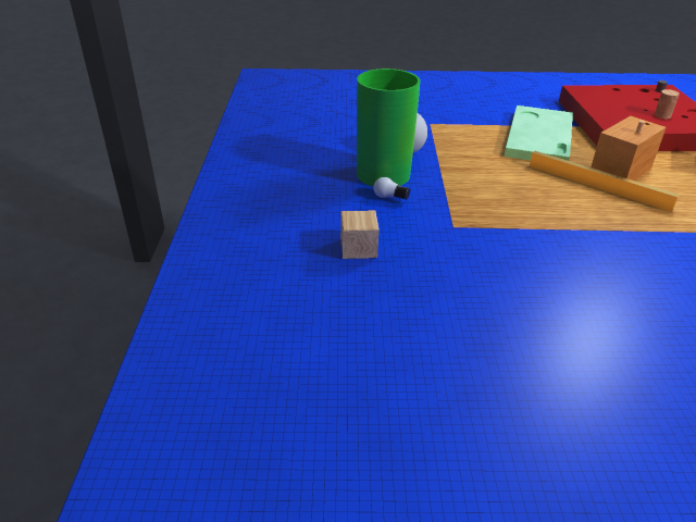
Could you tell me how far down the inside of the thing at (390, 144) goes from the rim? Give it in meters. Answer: 0.135 m
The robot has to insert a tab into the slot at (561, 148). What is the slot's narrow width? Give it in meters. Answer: 0.014 m
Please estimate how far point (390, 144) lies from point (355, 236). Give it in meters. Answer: 0.177 m
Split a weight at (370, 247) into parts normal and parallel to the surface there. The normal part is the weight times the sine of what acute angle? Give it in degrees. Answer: 0 degrees
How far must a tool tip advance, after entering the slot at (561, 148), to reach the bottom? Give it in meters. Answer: 0.008 m
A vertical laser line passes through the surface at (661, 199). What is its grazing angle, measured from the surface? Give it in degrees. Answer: 1 degree
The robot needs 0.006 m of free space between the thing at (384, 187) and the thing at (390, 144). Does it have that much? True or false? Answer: true
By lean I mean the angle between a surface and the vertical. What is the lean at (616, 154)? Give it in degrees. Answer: 0 degrees
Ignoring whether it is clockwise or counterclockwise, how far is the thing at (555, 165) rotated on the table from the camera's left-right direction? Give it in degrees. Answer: 38 degrees
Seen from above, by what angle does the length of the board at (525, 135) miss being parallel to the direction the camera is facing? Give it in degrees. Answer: 18 degrees
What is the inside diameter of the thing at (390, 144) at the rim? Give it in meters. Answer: 0.076 m
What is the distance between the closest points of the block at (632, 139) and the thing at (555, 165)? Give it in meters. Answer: 0.017 m
